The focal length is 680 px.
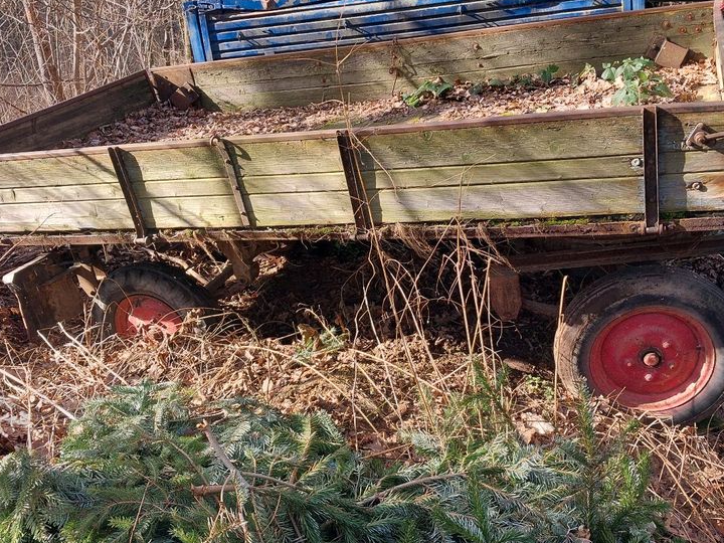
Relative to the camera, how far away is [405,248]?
4073 mm

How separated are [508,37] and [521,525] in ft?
11.8

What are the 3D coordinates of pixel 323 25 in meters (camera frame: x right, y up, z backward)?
(-0.42, 2.68, -7.31)

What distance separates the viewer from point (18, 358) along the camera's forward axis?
14.9 ft

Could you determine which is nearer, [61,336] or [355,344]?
[355,344]

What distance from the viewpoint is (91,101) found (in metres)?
5.38

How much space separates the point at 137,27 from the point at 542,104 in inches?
316

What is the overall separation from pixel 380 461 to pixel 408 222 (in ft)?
3.70

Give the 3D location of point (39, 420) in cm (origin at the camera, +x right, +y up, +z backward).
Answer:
(-160, -74, -344)

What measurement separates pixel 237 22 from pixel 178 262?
4.08 meters

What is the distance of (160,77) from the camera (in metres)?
5.81

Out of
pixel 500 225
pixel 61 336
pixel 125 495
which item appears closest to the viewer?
pixel 125 495

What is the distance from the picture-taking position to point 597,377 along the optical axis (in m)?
3.57

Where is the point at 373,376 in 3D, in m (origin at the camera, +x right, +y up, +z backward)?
(0.07, -0.60, -3.89)

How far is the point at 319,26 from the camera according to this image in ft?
24.1

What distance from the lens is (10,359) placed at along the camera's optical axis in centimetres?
431

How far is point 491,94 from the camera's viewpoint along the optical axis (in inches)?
188

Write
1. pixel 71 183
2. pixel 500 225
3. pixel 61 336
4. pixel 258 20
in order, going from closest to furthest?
pixel 500 225, pixel 71 183, pixel 61 336, pixel 258 20

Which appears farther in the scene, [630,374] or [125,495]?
[630,374]

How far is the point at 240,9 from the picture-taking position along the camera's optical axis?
7.65m

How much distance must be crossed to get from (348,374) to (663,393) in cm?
171

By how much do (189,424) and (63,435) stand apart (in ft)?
2.86

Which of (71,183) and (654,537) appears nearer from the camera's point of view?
(654,537)
